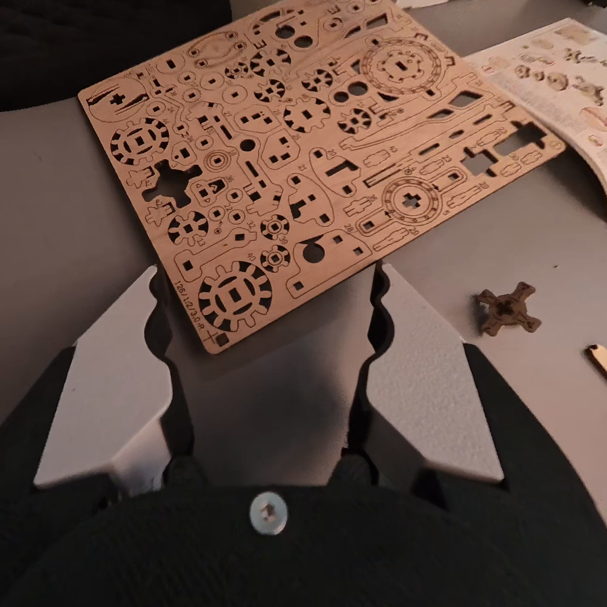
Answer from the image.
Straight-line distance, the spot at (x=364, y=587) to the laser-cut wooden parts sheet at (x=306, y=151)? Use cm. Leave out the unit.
15.9
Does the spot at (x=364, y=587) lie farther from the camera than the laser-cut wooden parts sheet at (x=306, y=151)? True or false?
False
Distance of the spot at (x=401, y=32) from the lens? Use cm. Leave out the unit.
18.0
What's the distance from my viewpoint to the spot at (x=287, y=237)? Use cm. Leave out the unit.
14.6
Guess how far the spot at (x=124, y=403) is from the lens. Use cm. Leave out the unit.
6.9
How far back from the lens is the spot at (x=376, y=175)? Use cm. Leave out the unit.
15.6
